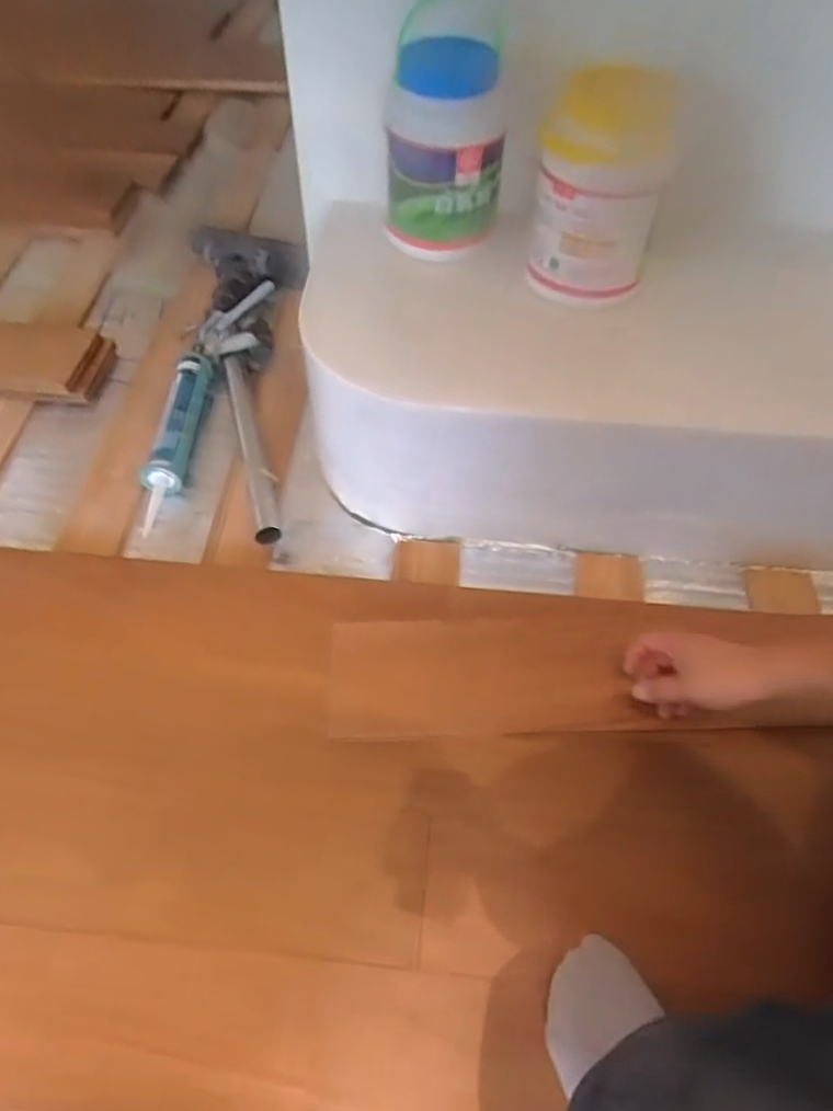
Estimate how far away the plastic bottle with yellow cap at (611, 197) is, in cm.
75.7
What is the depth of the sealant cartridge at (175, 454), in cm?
98.0
